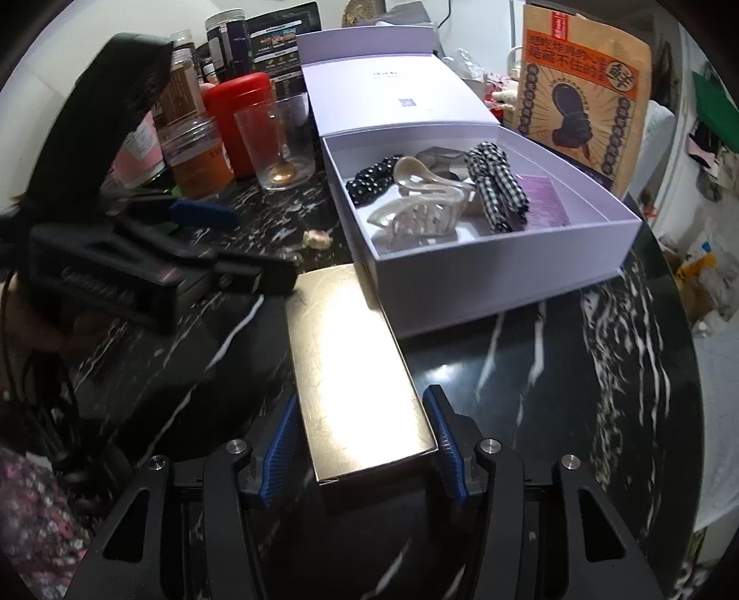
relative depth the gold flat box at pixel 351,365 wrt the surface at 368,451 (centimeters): 2.1
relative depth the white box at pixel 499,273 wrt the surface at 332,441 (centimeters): 4.5
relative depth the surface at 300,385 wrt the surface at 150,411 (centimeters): -3.6
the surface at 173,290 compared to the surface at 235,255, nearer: surface at 173,290
